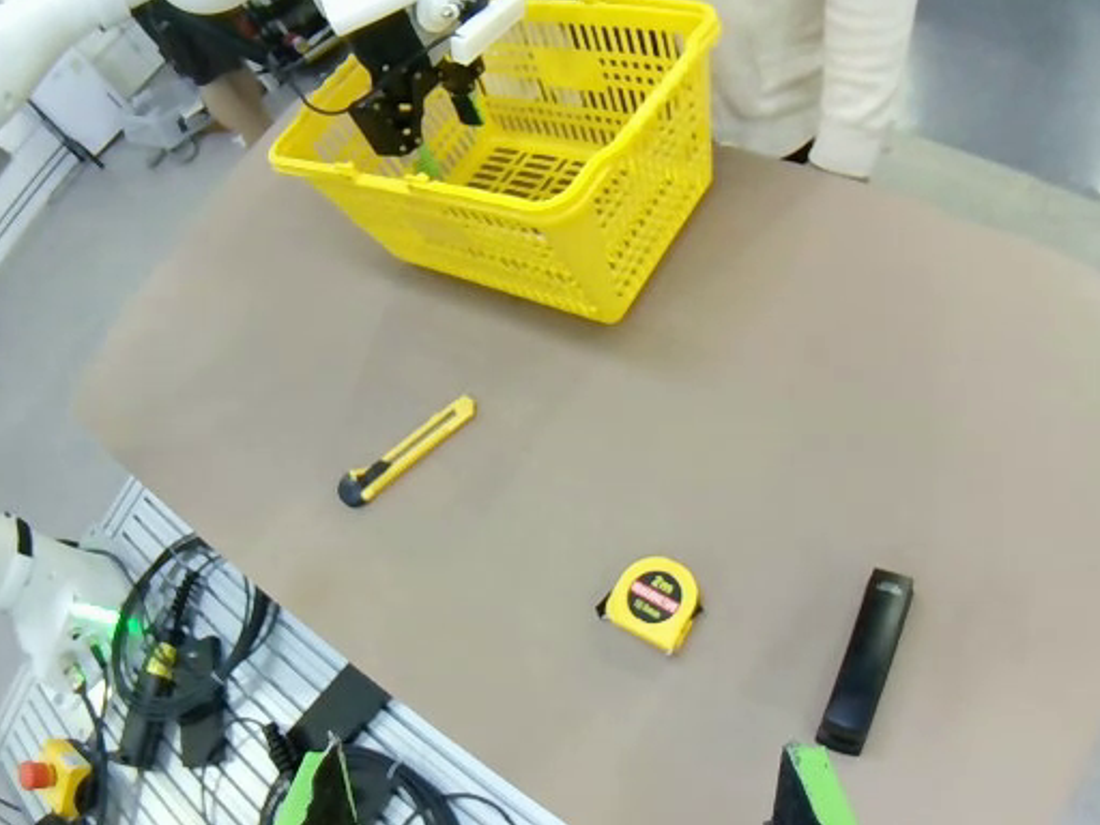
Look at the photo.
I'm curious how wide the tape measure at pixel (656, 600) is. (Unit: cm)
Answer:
I'd put it at 5.9 cm.
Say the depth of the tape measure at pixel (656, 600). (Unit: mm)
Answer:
It's about 534 mm away.
